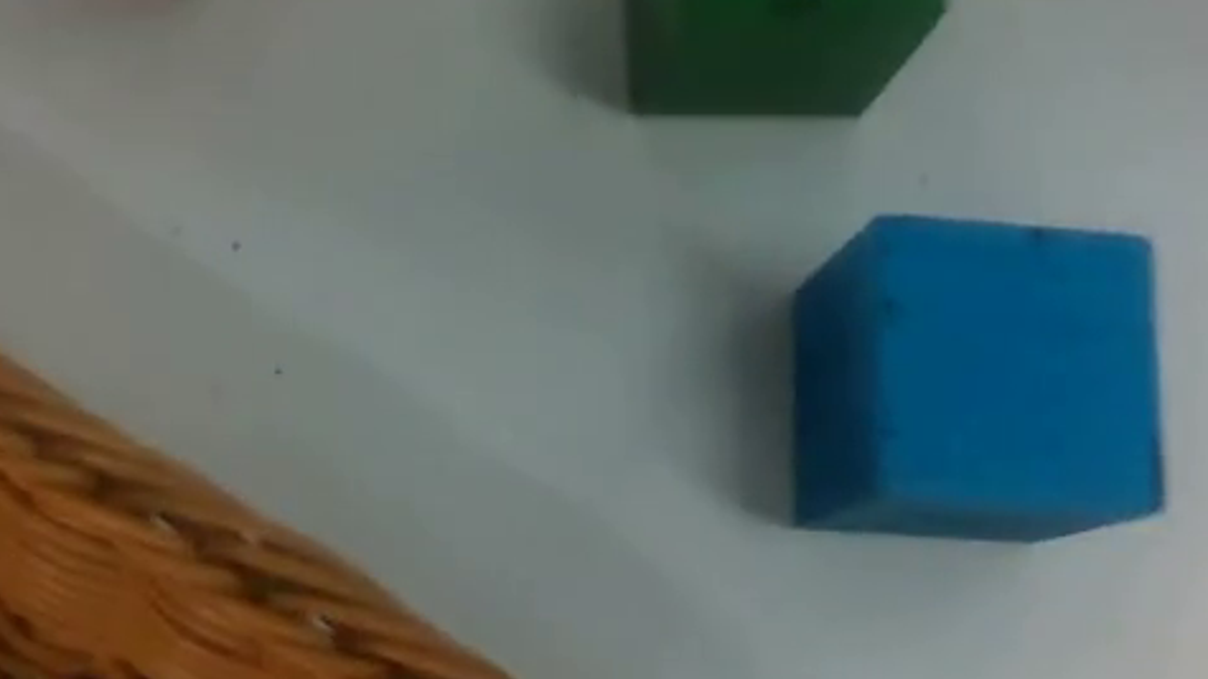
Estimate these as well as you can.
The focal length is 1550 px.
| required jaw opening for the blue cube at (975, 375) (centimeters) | 6 |
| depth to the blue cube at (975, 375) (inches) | 10 |
